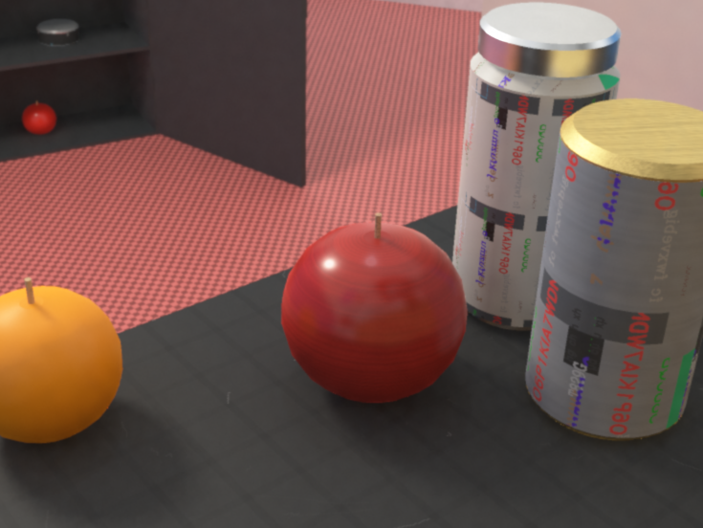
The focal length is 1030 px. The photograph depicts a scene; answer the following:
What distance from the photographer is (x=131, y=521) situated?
1.210 feet

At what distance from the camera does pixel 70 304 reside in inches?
15.30

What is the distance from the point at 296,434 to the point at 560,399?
4.16 inches

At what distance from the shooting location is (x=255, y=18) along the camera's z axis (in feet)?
6.416

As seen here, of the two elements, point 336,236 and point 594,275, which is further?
point 336,236

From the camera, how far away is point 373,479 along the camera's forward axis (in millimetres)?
391

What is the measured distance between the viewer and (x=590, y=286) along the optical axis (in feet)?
1.245

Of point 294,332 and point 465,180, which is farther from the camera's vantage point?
point 465,180

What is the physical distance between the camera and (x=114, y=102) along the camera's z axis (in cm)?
237.5

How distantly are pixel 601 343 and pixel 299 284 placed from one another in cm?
11.7

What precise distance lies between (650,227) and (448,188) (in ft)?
5.689

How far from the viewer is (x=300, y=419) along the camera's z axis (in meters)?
0.420

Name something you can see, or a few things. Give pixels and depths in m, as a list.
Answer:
- jar (519, 144): 0.425 m
- can (628, 265): 0.368 m

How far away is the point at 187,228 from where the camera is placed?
6.298 ft

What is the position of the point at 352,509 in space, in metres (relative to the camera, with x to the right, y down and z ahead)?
(0.000, 0.089, 0.377)

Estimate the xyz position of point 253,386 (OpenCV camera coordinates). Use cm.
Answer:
(-4.1, 5.2, 43.7)

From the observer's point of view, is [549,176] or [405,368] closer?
[405,368]

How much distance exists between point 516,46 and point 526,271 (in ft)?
0.330
